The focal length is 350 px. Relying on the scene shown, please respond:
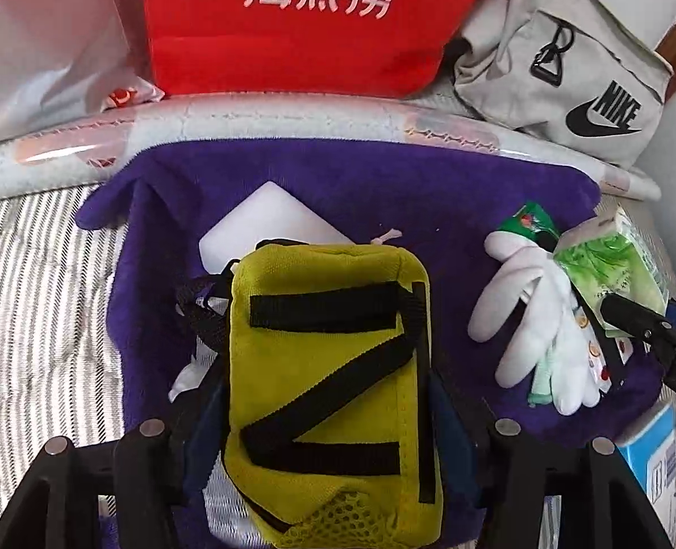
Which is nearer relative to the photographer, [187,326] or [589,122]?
[187,326]

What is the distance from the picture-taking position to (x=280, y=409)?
9.9cm

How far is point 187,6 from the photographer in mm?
156

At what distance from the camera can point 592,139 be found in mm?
271

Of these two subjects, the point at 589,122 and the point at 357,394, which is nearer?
the point at 357,394

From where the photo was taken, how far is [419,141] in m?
0.204

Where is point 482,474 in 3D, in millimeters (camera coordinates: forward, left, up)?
(65, -33, -45)

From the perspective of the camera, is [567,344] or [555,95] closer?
[567,344]

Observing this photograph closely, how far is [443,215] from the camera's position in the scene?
222 millimetres

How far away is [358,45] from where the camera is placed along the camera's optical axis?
0.690 feet

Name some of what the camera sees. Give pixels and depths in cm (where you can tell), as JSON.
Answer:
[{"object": "purple towel", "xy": [392, 192], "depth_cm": 20.7}, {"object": "blue box", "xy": [653, 466]}, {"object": "rolled mat", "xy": [50, 158], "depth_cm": 14.2}, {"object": "white glove", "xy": [533, 318], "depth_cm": 17.3}]

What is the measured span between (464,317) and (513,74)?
21.5 cm

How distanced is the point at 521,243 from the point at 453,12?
17.5cm

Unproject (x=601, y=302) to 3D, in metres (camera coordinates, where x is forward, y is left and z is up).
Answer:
(0.173, -0.165, -0.018)

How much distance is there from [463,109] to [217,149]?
0.248 metres

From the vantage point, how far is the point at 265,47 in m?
0.199

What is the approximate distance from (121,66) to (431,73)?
24.3 centimetres

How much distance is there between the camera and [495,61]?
0.792 feet
